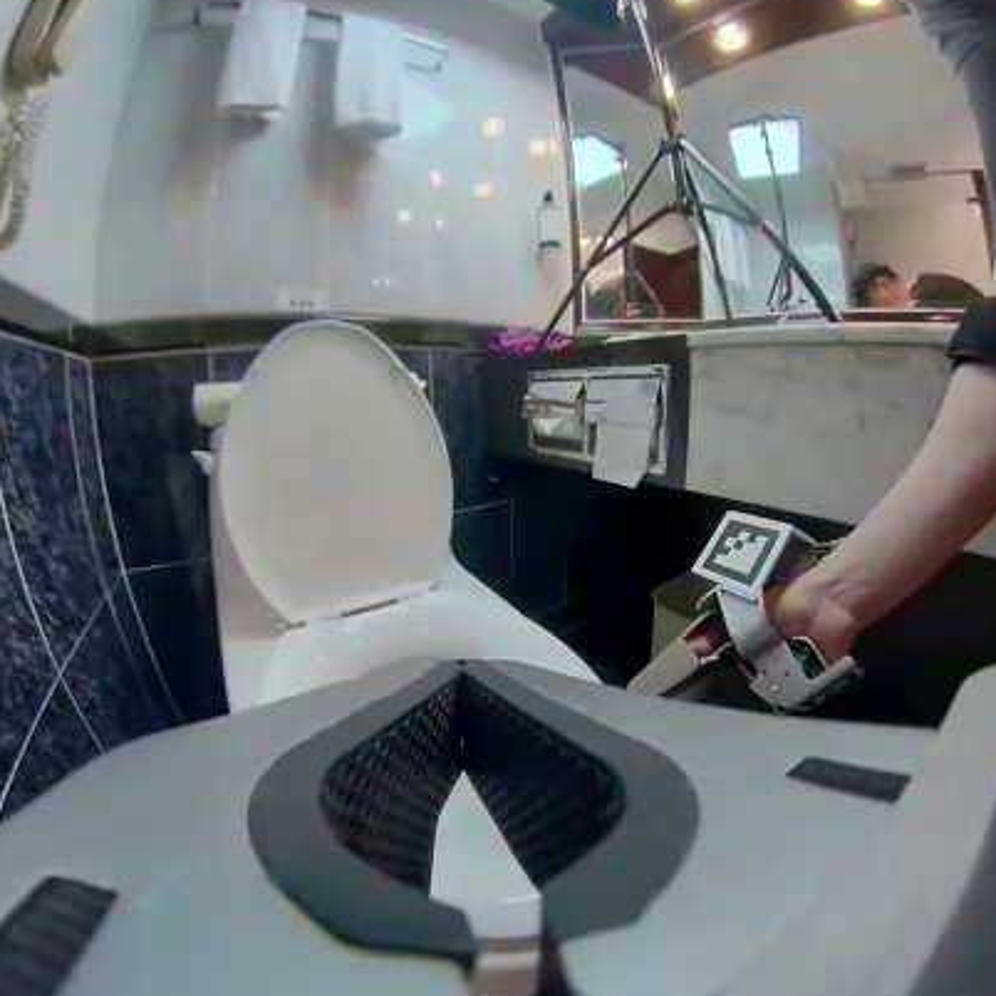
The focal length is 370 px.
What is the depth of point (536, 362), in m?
0.729
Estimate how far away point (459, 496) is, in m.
0.939
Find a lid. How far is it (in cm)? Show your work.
Position in the image: (333, 476)
Edges: (222, 496), (439, 437)
Size in the image = sqrt((439 - 222)**2 + (496 - 437)**2) = 225 px
Real size ~ 34.2 cm
Depth = focal length * real size / size in the image = 370 * 34.2 / 225 = 56.2 cm
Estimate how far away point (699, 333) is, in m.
0.435
